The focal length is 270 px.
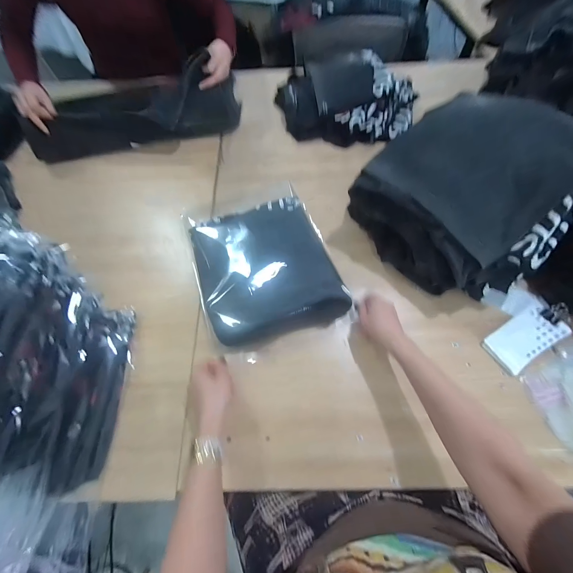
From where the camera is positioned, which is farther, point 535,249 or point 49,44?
point 49,44

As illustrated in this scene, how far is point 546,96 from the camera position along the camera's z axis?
23.99 inches

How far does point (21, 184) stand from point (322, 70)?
35.03 inches

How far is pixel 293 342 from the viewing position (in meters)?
0.521

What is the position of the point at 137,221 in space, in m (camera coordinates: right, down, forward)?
(-0.377, -0.164, 0.697)

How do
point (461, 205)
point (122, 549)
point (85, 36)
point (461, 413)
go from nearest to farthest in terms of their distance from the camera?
point (461, 413) < point (461, 205) < point (85, 36) < point (122, 549)

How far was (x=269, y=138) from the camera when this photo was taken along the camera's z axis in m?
0.791

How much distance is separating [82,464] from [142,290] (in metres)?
0.316

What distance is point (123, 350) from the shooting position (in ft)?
1.751

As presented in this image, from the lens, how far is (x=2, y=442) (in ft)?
1.172

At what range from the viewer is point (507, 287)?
52.1 centimetres

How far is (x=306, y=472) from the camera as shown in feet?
1.473

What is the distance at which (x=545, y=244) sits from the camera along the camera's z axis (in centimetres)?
46.8

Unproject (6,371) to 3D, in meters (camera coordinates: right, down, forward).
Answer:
(-0.377, 0.115, 0.369)

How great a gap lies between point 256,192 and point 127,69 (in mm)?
672

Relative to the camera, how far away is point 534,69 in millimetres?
639

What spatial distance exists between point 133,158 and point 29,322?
0.565m

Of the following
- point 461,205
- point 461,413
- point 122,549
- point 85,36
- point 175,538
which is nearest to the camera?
point 175,538

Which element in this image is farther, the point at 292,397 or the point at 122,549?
the point at 122,549

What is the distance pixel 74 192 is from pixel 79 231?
13.9 centimetres

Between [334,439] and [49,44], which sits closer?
[334,439]

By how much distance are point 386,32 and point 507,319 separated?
95.6cm

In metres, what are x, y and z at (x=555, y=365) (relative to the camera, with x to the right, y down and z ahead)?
(0.486, 0.142, 0.496)
